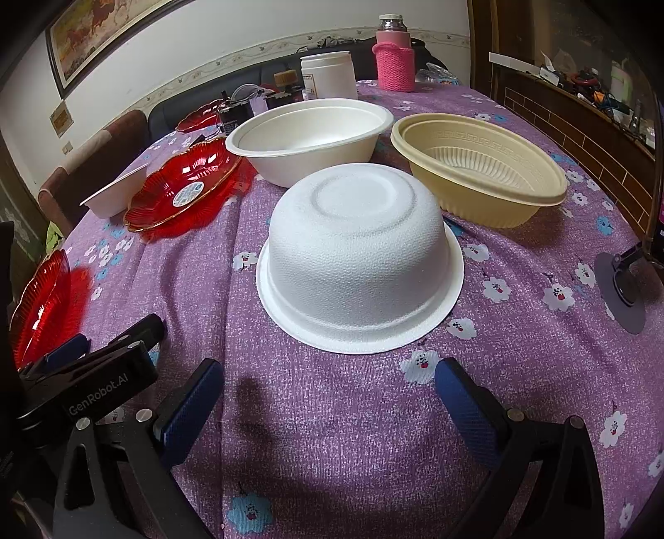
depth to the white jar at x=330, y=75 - 290mm
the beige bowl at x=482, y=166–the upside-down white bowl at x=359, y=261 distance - 194mm
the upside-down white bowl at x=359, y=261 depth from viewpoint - 106mm
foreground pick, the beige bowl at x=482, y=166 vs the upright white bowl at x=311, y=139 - the beige bowl
